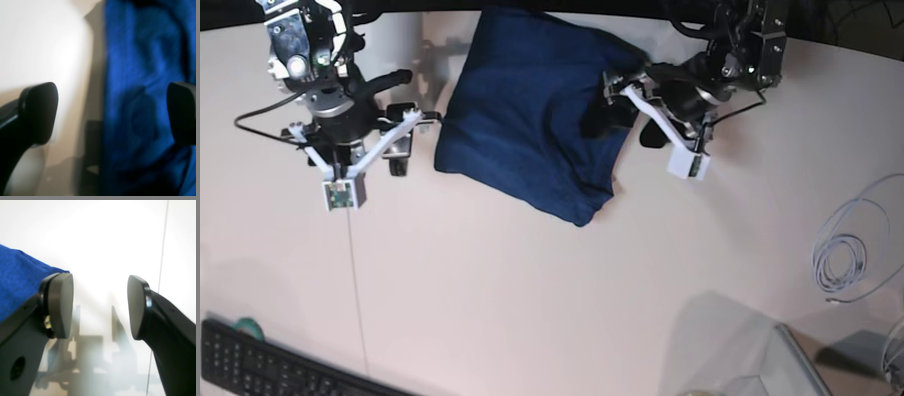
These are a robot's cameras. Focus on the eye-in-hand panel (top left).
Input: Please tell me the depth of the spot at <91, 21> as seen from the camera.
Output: Approximately 14 cm.
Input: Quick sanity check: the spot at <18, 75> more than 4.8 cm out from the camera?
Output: Yes.
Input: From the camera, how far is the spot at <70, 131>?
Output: It's about 13 cm away.
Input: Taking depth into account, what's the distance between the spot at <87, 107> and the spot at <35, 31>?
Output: 7 cm
